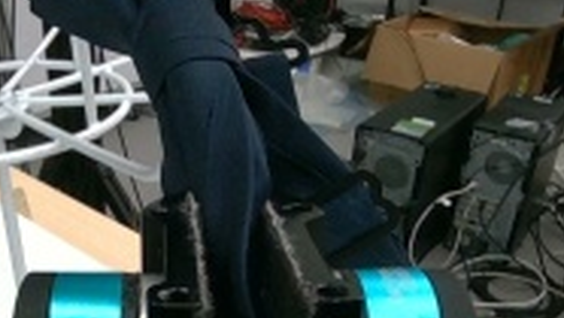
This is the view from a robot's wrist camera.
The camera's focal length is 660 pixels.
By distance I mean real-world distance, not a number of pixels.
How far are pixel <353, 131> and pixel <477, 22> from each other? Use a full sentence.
Going straight from pixel <353, 131> to pixel <477, 22> covers 66.8cm.
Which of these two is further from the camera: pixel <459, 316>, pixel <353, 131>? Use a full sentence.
Between pixel <353, 131> and pixel <459, 316>, the one that lies farther from the camera is pixel <353, 131>.
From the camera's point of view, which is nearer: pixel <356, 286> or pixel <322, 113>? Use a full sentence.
In the depth comparison of pixel <356, 286> and pixel <322, 113>, the closer one is pixel <356, 286>.
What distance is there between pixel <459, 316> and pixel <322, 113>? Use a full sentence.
As the crow flies, pixel <459, 316> to pixel <322, 113> is 256.7cm.
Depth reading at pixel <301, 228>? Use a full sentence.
Looking through the camera, pixel <301, 228> is about 9.6cm away.
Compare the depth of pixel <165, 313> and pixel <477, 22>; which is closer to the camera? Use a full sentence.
Of pixel <165, 313> and pixel <477, 22>, nearest the camera position is pixel <165, 313>.
